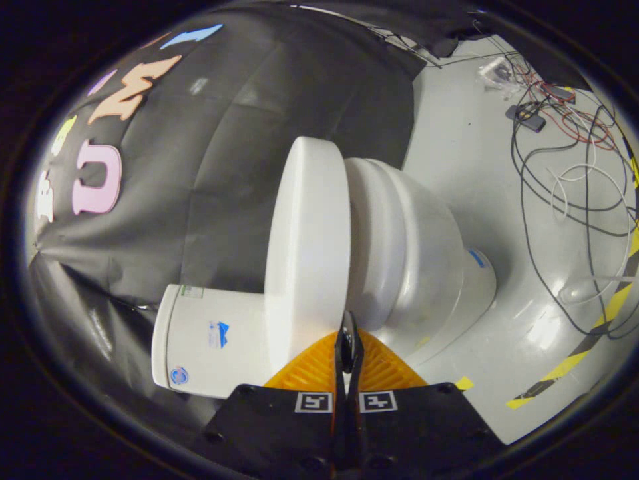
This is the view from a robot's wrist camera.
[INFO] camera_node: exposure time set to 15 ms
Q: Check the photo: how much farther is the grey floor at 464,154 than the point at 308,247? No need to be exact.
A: About 37 cm
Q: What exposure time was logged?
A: 15 ms
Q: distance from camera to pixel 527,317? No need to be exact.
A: About 24 cm
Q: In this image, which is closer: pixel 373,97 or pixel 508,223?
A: Pixel 508,223
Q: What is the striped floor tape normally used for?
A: It is normally used to mark boundaries or warn of hazards.
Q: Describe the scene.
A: A white toilet stands on a grey floor in front of a black sheet with colourful letters on it. Tangled cables lie on the floor to the right, near yellow and black striped tape. A gripper with orange fingers reaches in from the bottom of the view.
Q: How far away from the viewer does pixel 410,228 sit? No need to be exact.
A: About 15 cm
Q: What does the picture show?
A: A fisheye view of a gripper with orange fingers in front of a white toilet, with a black sheet behind and cables on the floor.
